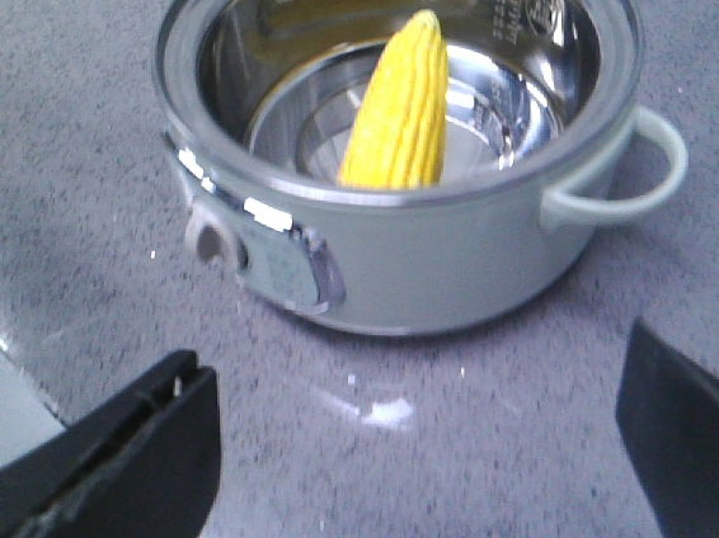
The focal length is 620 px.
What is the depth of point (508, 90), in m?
0.401
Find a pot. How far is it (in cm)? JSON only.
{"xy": [281, 20], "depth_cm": 38.1}
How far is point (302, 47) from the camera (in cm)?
40.0
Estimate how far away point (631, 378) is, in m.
0.110
